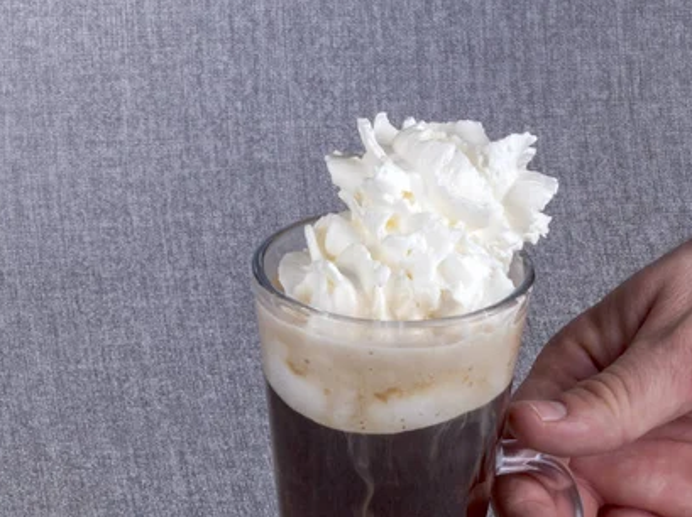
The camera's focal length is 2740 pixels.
Determine the physical width of the cream swirl. Measure in centimeters. Format: JSON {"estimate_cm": 7.5}
Give me the depth of the cream swirl. Measure in centimeters. Format: JSON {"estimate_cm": 71.3}
